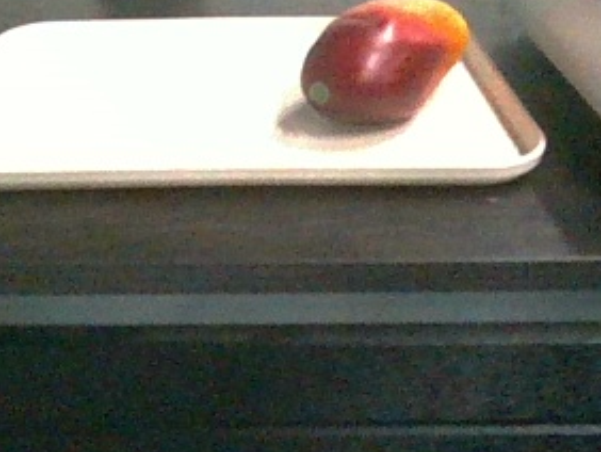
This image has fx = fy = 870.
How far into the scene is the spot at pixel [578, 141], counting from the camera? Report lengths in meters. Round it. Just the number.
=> 0.42
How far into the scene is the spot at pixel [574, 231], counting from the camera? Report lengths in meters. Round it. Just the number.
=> 0.35
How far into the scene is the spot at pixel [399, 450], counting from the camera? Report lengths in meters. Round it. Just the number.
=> 0.38
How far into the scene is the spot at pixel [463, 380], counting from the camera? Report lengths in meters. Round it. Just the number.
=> 0.36
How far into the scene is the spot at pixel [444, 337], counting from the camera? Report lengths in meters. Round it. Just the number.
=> 0.36
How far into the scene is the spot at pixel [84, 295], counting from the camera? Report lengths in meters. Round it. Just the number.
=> 0.34
